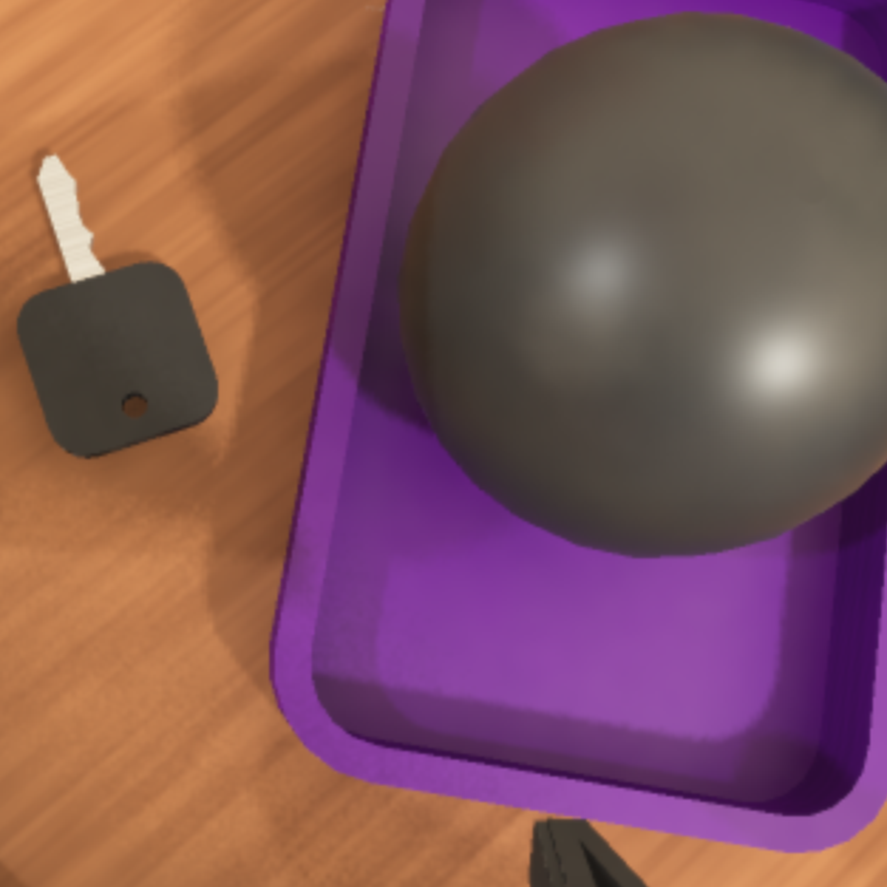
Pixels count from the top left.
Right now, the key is 8 centimeters from the gripper tips.
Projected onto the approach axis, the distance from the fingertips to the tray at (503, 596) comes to 6 centimeters.
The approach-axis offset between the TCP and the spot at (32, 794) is 4 centimeters.
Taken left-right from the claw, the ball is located 4 centimeters right.
